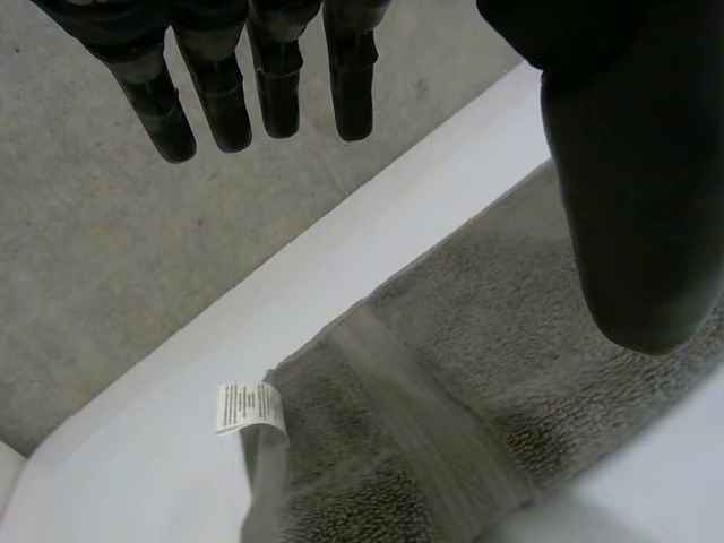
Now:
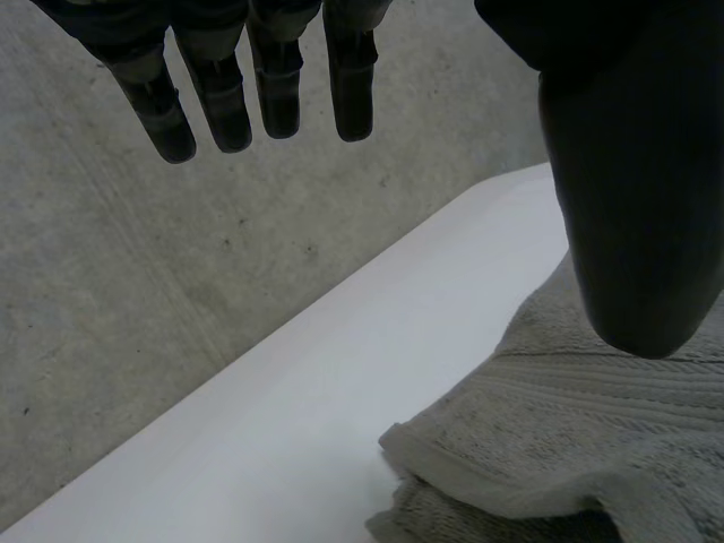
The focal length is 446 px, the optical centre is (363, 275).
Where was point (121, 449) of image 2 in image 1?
[274, 258]
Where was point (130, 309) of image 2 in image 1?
[269, 139]
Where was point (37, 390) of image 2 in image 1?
[207, 207]
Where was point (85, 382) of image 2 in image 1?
[240, 203]
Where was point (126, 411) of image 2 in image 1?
[273, 229]
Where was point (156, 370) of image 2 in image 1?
[294, 195]
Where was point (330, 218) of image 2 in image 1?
[439, 51]
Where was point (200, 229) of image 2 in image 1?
[321, 62]
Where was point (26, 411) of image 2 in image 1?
[201, 223]
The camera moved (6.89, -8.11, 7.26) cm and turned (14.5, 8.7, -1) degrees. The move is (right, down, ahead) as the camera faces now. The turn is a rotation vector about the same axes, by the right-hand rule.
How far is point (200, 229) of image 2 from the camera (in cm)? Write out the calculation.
In image 1: (321, 62)
Lens distortion: small
Without the rotation = (321, 62) rotated by (-14.5, -8.7, 1) degrees = (260, 184)
Disparity in x = 260 - 200 = 60 px
Pixels from centre = 260 - 363 = -103 px
Depth = (focal length * move right - pixels from centre * move ahead) / disparity = (446 * 6.89 - (-103) * 7.26) / 60 = (3072.94 - (-747.78)) / 60 = 3820.72 / 60 = 63.7 cm
